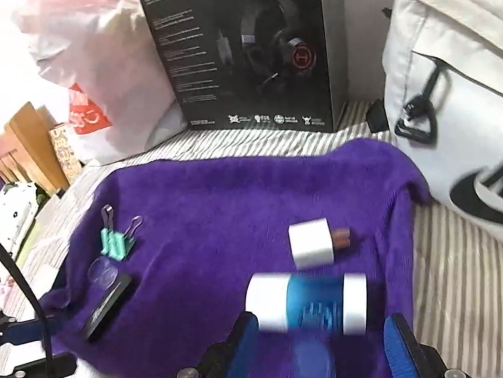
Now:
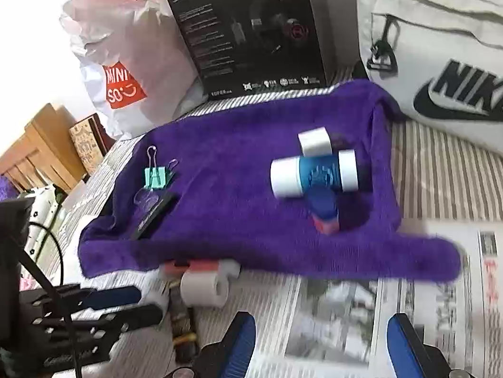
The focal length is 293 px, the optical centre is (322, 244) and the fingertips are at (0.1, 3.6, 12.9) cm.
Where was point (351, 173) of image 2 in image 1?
[357, 313]
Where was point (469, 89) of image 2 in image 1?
out of view
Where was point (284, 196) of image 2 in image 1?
[266, 331]
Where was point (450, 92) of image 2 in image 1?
out of view
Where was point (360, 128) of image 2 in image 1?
[375, 218]
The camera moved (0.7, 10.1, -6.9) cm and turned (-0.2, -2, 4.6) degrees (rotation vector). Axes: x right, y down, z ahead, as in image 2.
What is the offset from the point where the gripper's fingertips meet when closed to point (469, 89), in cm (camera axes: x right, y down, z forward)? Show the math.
Same point in image 1: out of view, so can't triangulate
Depth by eye ~ 22.6 cm
Right of the camera ~ 14.1 cm
Down from the camera ~ -14.8 cm
Offset = (right, down, depth) - fingertips = (14.1, -14.8, 22.6) - (0.1, 3.6, 12.9) = (14.0, -18.4, 9.7) cm
Between the fingers? no
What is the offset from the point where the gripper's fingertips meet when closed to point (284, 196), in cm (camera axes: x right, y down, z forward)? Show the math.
Same point in image 1: (266, 331)
Lens distortion: small
Corrected for the turn = (266, 331) rotated by (0.2, 2, -4.6) degrees = (284, 333)
Parallax in y = 333 - 196 = 137 px
Pixels from centre = 333 - 244 = 89 px
Depth = (focal length * move down - pixels from centre * move ahead) / parallax = (293 * 10.1 - 89 * (-6.9)) / 137 = (2959.3 - (-614.1)) / 137 = 3573.4 / 137 = 26.1 cm
Right of the camera = (x - centre x) * depth / focal length = (284 - 322) * 26.1 / 293 = -3.4 cm
Down from the camera = (y - centre y) * depth / focal length = (196 - 244) * 26.1 / 293 = -4.3 cm
Offset = (right, down, depth) - fingertips = (-3.4, -4.3, 26.1) - (0.1, 3.6, 12.9) = (-3.5, -7.9, 13.2) cm
Between the fingers? no
